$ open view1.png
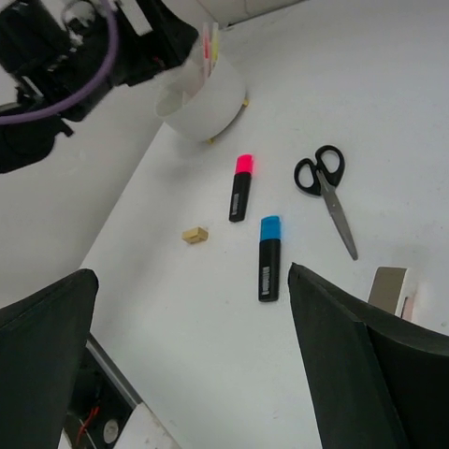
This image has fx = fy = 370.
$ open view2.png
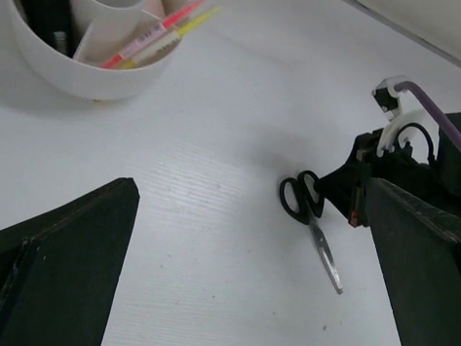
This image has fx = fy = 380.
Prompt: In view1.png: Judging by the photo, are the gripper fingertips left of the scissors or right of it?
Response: Left

